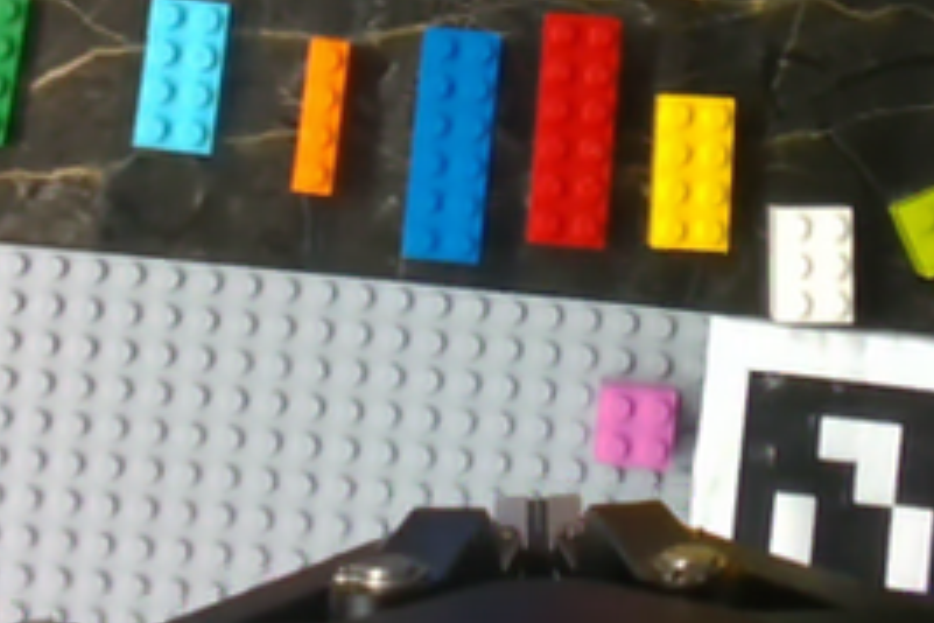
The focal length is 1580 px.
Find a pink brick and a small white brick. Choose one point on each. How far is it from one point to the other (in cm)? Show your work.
Pink brick: at (638, 407), depth ~ 32.9 cm
Small white brick: at (809, 229), depth ~ 32.9 cm
Difference across the image ~ 5.2 cm
Depth difference = 32.9 - 32.9 = 0.0 cm
Total distance = sqrt(difference across the image**2 + depth difference**2) = sqrt(5.2**2 + 0.0**2) = 5.2 cm
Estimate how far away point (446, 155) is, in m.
0.327
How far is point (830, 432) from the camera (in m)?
0.333
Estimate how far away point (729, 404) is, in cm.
33.3
